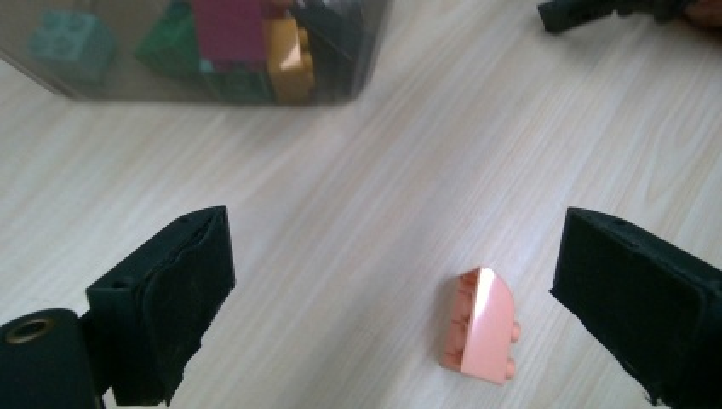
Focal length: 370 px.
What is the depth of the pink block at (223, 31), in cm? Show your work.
Physical size ≈ 2.9 cm
Opposite edges: (196, 31), (263, 31)
Size in pixels = 263 − 196 = 67 px
Distance = focal length × physical size / size in pixels = 370 × 2.9 / 67 = 16.0 cm
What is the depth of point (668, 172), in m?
0.229
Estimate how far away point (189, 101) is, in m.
0.219
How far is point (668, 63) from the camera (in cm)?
25.8
